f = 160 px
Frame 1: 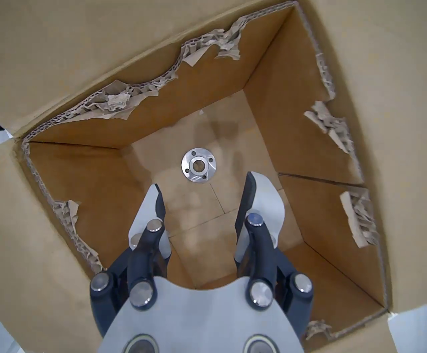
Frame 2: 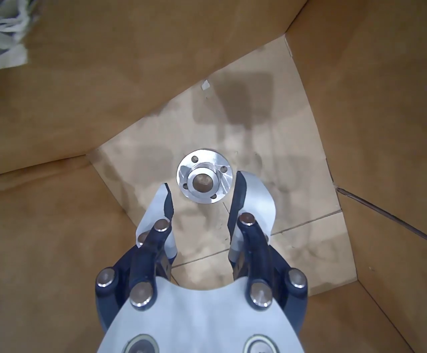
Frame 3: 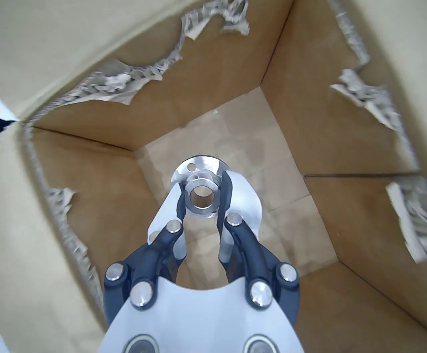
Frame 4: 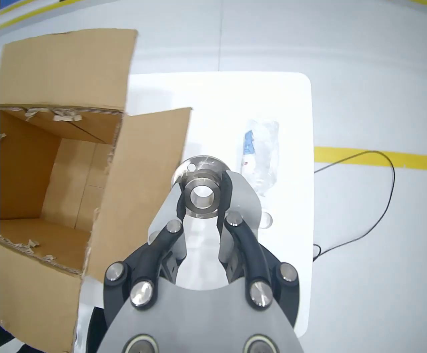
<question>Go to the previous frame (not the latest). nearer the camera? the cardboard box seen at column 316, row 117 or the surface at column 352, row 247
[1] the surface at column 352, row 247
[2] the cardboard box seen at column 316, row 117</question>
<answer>[2] the cardboard box seen at column 316, row 117</answer>
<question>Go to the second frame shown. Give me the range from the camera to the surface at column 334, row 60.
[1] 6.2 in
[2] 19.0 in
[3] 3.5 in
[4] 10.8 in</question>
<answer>[3] 3.5 in</answer>
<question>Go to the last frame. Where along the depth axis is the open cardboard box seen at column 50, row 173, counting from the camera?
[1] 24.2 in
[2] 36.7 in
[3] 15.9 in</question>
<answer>[3] 15.9 in</answer>
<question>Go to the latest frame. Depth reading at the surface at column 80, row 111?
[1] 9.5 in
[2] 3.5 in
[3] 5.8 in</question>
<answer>[1] 9.5 in</answer>
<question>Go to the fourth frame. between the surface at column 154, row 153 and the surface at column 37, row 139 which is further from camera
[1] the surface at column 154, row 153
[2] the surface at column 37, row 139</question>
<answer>[2] the surface at column 37, row 139</answer>
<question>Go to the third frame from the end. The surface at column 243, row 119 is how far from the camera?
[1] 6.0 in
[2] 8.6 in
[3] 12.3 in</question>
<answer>[1] 6.0 in</answer>
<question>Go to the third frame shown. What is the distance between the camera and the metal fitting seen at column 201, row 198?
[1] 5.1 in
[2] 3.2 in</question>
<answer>[1] 5.1 in</answer>
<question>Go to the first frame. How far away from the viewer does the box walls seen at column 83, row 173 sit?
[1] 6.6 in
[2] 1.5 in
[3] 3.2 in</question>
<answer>[1] 6.6 in</answer>
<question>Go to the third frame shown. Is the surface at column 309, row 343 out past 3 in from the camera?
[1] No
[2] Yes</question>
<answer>[2] Yes</answer>
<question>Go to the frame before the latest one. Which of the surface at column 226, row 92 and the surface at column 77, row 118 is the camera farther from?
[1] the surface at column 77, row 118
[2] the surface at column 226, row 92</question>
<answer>[2] the surface at column 226, row 92</answer>
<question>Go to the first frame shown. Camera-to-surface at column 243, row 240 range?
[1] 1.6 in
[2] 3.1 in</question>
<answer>[2] 3.1 in</answer>
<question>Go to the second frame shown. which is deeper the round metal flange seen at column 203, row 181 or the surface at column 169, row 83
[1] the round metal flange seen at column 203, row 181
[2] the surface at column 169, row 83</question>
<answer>[1] the round metal flange seen at column 203, row 181</answer>
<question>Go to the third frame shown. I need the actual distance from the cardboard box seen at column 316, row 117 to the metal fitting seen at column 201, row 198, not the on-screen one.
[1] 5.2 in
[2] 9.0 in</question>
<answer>[1] 5.2 in</answer>
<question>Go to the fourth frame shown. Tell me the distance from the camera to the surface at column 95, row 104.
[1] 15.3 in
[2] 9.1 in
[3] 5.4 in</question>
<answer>[2] 9.1 in</answer>
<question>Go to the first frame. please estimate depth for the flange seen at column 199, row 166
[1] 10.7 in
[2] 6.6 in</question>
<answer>[1] 10.7 in</answer>
